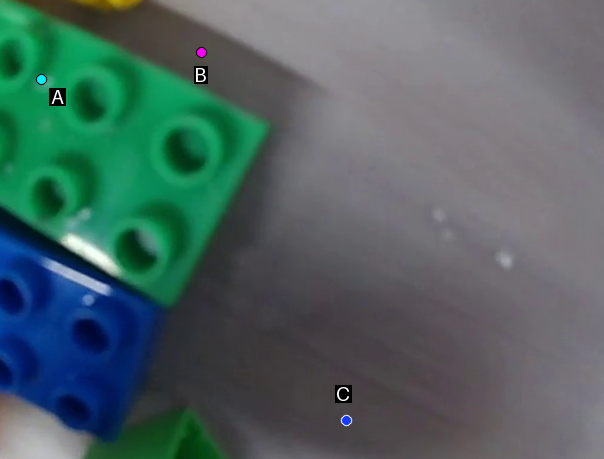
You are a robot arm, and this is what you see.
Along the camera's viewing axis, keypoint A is 7 cm out.
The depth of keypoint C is 10 cm.
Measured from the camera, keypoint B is 8 cm away.
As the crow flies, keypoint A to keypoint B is 3 cm.
